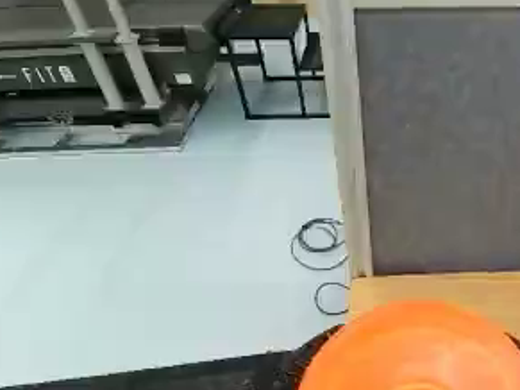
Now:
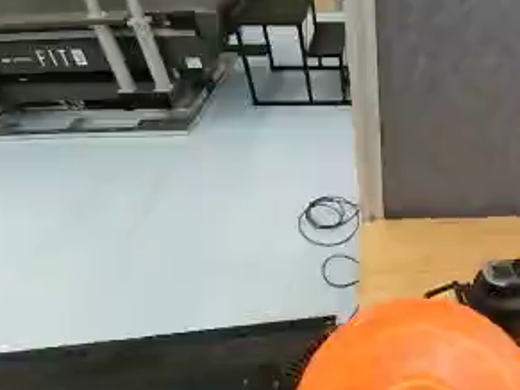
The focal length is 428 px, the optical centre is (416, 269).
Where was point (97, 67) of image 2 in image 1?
[85, 83]
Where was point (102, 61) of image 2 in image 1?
[90, 78]
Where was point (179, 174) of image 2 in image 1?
[170, 194]
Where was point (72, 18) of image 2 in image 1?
[58, 36]
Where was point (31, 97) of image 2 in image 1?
[18, 113]
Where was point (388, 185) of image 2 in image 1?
[376, 244]
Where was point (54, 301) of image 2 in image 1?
[42, 333]
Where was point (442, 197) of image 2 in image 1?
[433, 253]
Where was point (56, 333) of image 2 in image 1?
[43, 368]
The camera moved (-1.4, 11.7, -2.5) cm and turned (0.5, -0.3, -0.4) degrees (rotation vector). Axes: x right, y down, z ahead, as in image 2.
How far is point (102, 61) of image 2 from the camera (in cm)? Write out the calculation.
Same point in image 1: (90, 78)
Lens distortion: small
Without the rotation = (90, 78) rotated by (-0.5, 0.3, 0.4) degrees = (96, 81)
Shift in y = 81 − 61 = 20 px
Pixels from centre = 81 − 269 = -188 px
Depth = (focal length × move down − pixels from centre × move ahead) ÷ shift = (428 × 11.7 − (-188) × (-2.5)) ÷ 20 = (5007.6 − 470) ÷ 20 = 4537.6 ÷ 20 = 226.9 cm
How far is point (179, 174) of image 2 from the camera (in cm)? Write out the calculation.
Same point in image 1: (170, 194)
Lens distortion: small
Without the rotation = (170, 194) rotated by (-0.5, 0.3, 0.4) degrees = (174, 196)
Shift in y = 196 − 174 = 22 px
Pixels from centre = 196 − 269 = -73 px
Depth = (focal length × move down − pixels from centre × move ahead) ÷ shift = (428 × 11.7 − (-73) × (-2.5)) ÷ 22 = (5007.6 − 182.5) ÷ 22 = 4825.1 ÷ 22 = 219.3 cm
